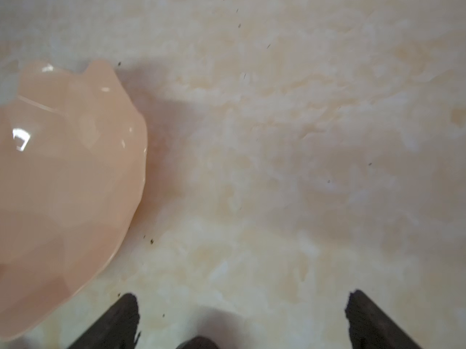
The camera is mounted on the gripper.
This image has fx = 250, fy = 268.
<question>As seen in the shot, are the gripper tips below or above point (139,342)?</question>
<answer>The gripper tips appear above point (139,342) in the shot.</answer>
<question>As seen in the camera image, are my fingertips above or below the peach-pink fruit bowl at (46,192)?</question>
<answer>The fingertips appear below the peach-pink fruit bowl at (46,192) in the camera image.</answer>
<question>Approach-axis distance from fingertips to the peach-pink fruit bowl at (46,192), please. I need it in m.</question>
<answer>0.19m forward.</answer>
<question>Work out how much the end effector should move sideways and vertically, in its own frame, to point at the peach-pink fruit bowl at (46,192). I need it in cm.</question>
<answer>Move the gripper 23cm to the left and 7cm down.</answer>
